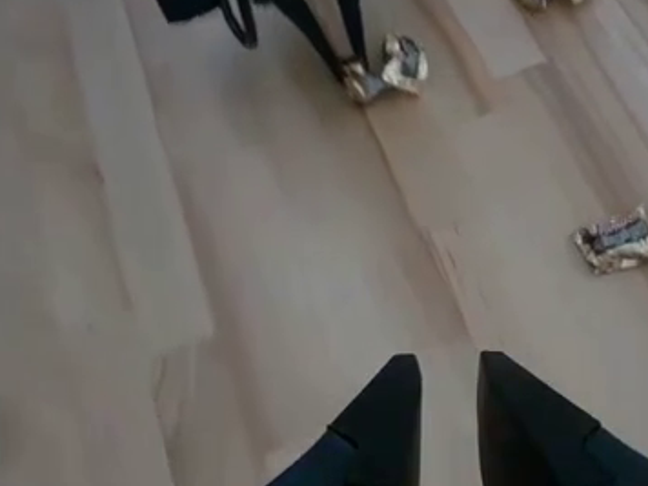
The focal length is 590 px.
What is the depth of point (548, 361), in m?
0.337
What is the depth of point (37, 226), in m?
0.390
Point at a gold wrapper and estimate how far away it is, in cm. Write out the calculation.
Pixel: (617, 244)
Edges: (615, 220), (632, 267)
Apparent size = √((632 - 615)² + (267 - 220)²) = 50 px
Real size ≈ 3.0 cm
Depth = focal length · real size / apparent size = 590 · 3.0 / 50 = 35.4 cm
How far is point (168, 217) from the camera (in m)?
0.387
